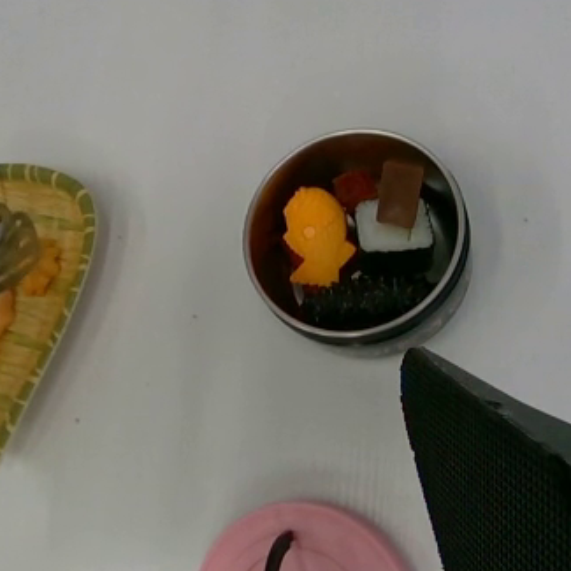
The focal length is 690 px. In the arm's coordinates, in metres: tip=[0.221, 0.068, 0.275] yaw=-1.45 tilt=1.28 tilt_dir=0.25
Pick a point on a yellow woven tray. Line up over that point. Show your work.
Yellow woven tray: pixel (55, 201)
Spot straight below the gripper: (391, 463)
Gap right in the picture ~ -0.218 m
Gap up in the picture ~ 0.192 m
Picture right, in the arm's axes = (cos(yaw), sin(yaw)) = (cos(-1.45), sin(-1.45)) = (0.121, -0.993)
Picture up, in the arm's axes = (-sin(yaw), cos(yaw)) = (0.993, 0.121)
Move = gap right * picture right + gap up * picture up = -0.218 * (0.121, -0.993) + 0.192 * (0.993, 0.121) = (0.164, 0.240) m
Target = tip + move = (0.221, 0.068) + (0.164, 0.240) = (0.385, 0.308) m
Length of the move = sqrt(0.164**2 + 0.240**2) = 0.291 m
Already lined up (within 0.02 m)? 0.291 >= 0.02, so no
